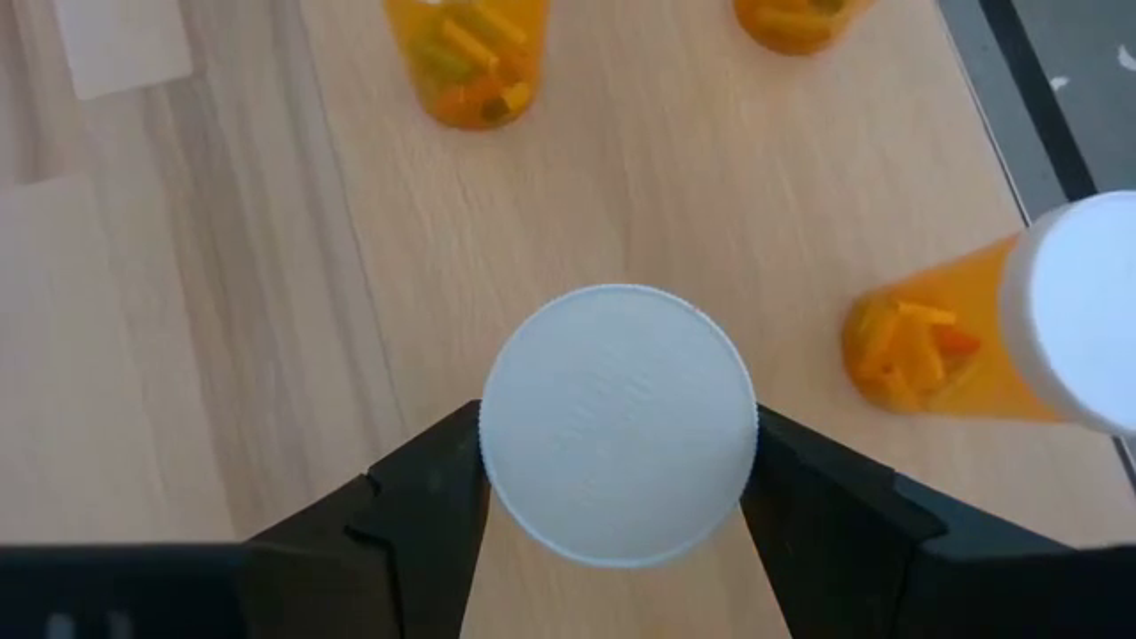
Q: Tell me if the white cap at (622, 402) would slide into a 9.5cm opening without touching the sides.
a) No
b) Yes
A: b
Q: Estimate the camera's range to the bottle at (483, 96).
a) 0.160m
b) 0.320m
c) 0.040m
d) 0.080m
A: a
